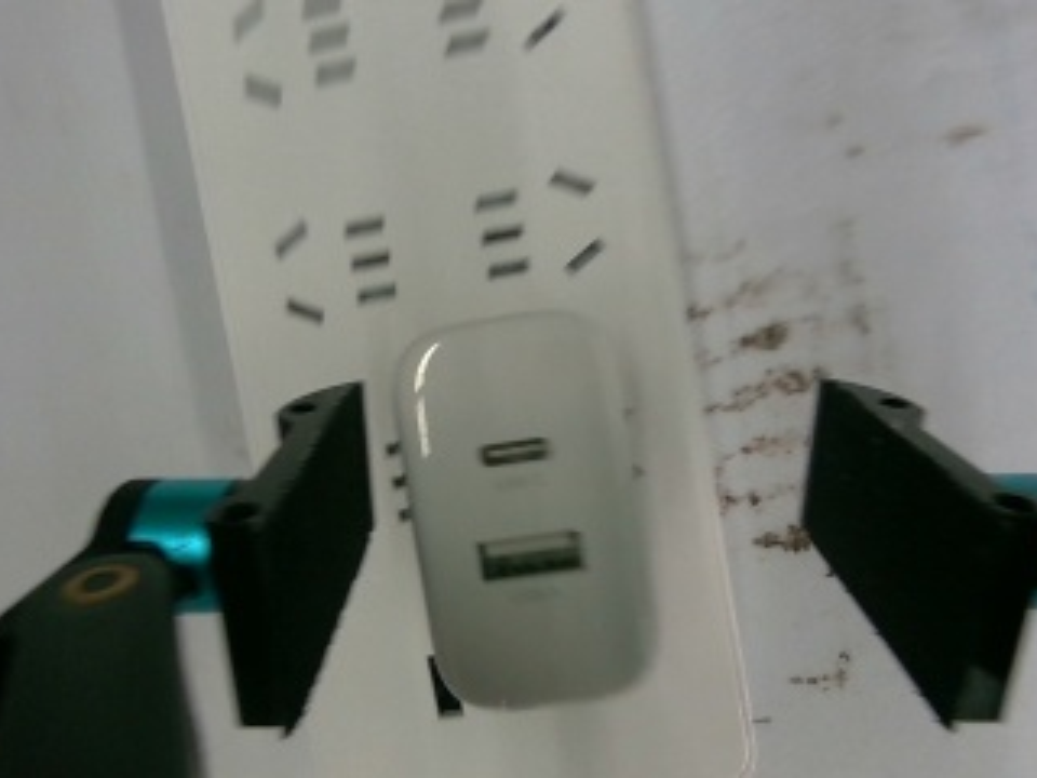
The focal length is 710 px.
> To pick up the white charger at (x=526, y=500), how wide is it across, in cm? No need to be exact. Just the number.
4
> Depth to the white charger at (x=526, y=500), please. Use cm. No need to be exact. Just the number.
12
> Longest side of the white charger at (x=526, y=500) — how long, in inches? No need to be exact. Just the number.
3
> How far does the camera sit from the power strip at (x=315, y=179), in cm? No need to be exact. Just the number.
13
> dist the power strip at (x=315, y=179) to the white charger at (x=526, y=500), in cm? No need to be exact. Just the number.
7
